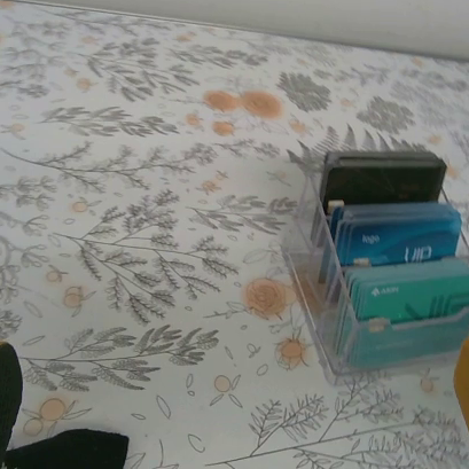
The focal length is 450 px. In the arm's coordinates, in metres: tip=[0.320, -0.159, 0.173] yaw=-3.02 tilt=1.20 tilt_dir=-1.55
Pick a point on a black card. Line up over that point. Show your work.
Black card: at (383, 177)
Where the gripper would land: below the image
Offset right in the image ~ 0.122 m
Offset up in the image ~ 0.168 m
Image right, in the arm's axes = (cos(yaw), sin(yaw)) = (cos(-3.02), sin(-3.02)) = (-0.993, -0.121)
Image up, in the arm's axes = (-sin(yaw), cos(yaw)) = (0.121, -0.993)
Move = offset right * image right + offset up * image up = 0.122 * (-0.993, -0.121) + 0.168 * (0.121, -0.993) = (-0.101, -0.182) m
New position = tip + move = (0.320, -0.159) + (-0.101, -0.182) = (0.219, -0.341) m
Length of the move = sqrt((-0.101)**2 + (-0.182)**2) = 0.208 m
Already lined up (within 0.02 m)? 0.208 >= 0.02, so no
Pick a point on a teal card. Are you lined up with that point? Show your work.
Teal card: at (409, 297)
Where the gripper would land: below the image
Offset right in the image ~ 0.138 m
Offset up in the image ~ 0.100 m
Image right, in the arm's axes = (cos(yaw), sin(yaw)) = (cos(-3.02), sin(-3.02)) = (-0.993, -0.121)
Image up, in the arm's axes = (-sin(yaw), cos(yaw)) = (0.121, -0.993)
Move = offset right * image right + offset up * image up = 0.138 * (-0.993, -0.121) + 0.100 * (0.121, -0.993) = (-0.125, -0.116) m
New position = tip + move = (0.320, -0.159) + (-0.125, -0.116) = (0.195, -0.275) m
Length of the move = sqrt((-0.125)**2 + (-0.116)**2) = 0.171 m
Lined up (within 0.02 m)? 0.171 >= 0.02, so no
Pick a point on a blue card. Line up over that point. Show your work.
Blue card: at (398, 236)
Where the gripper would land: below the image
Offset right in the image ~ 0.132 m
Offset up in the image ~ 0.134 m
Image right, in the arm's axes = (cos(yaw), sin(yaw)) = (cos(-3.02), sin(-3.02)) = (-0.993, -0.121)
Image up, in the arm's axes = (-sin(yaw), cos(yaw)) = (0.121, -0.993)
Move = offset right * image right + offset up * image up = 0.132 * (-0.993, -0.121) + 0.134 * (0.121, -0.993) = (-0.115, -0.149) m
New position = tip + move = (0.320, -0.159) + (-0.115, -0.149) = (0.205, -0.308) m
Length of the move = sqrt((-0.115)**2 + (-0.149)**2) = 0.188 m
Already lined up (within 0.02 m)? 0.188 >= 0.02, so no
